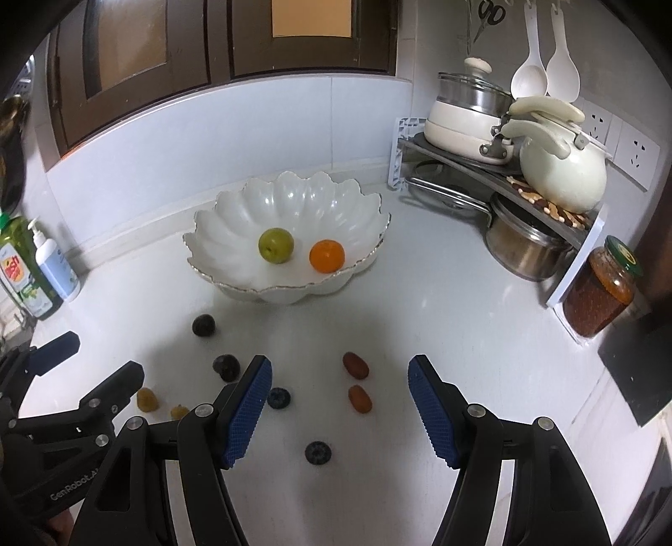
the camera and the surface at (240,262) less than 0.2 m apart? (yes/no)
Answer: no
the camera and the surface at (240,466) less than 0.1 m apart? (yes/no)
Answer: no
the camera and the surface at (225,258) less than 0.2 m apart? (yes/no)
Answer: no
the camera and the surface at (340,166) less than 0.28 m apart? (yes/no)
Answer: no
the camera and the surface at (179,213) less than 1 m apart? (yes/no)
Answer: yes
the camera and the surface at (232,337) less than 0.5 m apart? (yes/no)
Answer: yes
